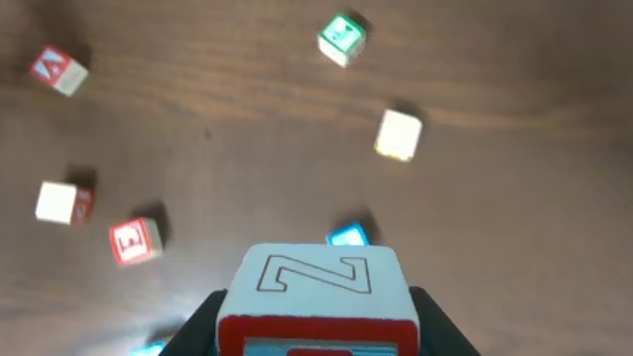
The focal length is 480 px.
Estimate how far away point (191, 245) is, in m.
0.422
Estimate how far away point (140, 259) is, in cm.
39.8
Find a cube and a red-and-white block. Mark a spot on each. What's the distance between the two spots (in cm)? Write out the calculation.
Cube: pixel (58, 70), depth ≈ 42.8 cm
Red-and-white block: pixel (317, 315), depth ≈ 7.0 cm
Difference in the image plane ≈ 24.5 cm
Depth difference = 42.8 - 7.0 = 35.8 cm
Total distance = √(difference in the image plane² + depth difference²) = √(24.5² + 35.8²) = 43.4 cm
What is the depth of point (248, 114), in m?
0.444
